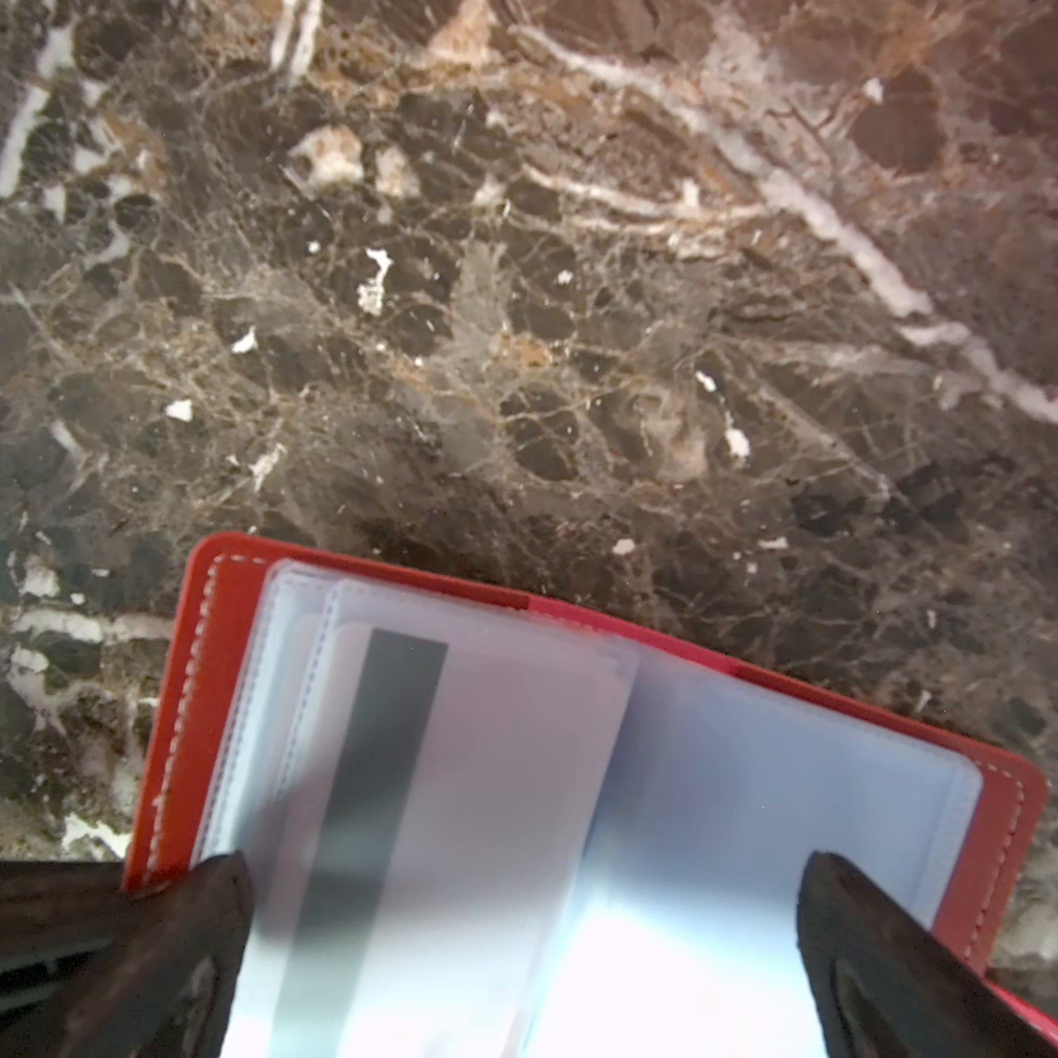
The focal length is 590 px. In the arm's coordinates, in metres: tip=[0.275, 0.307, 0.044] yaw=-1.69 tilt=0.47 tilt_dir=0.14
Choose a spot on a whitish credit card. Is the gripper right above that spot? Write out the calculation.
Whitish credit card: at (475, 758)
Where the gripper would land: (528, 847)
Offset right in the picture: about -0.009 m
Offset up in the picture: about 0.016 m
Picture right, in the arm's axes = (cos(yaw), sin(yaw)) = (cos(-1.69), sin(-1.69)) = (-0.119, -0.993)
Picture up, in the arm's axes = (-sin(yaw), cos(yaw)) = (0.993, -0.119)
Move = offset right * picture right + offset up * picture up = -0.009 * (-0.119, -0.993) + 0.016 * (0.993, -0.119) = (0.017, 0.007) m
Goal = tip + move = (0.275, 0.307) + (0.017, 0.007) = (0.292, 0.314) m
Distance to move = sqrt(0.017^2 + 0.007^2) = 0.018 m
Lined up (within 0.02 m)? 0.018 < 0.02, so yes
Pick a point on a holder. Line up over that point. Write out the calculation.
Holder: at (228, 659)
Where the gripper would land: (528, 847)
Offset right in the picture: about -0.046 m
Offset up in the picture: about 0.034 m
Picture right, in the arm's axes = (cos(yaw), sin(yaw)) = (cos(-1.69), sin(-1.69)) = (-0.119, -0.993)
Picture up, in the arm's axes = (-sin(yaw), cos(yaw)) = (0.993, -0.119)
Move = offset right * picture right + offset up * picture up = -0.046 * (-0.119, -0.993) + 0.034 * (0.993, -0.119) = (0.039, 0.042) m
Goal = tip + move = (0.275, 0.307) + (0.039, 0.042) = (0.314, 0.349) m
Distance to move = sqrt(0.039^2 + 0.042^2) = 0.057 m
Lined up before the move (within 0.02 m)? 0.057 >= 0.02, so no
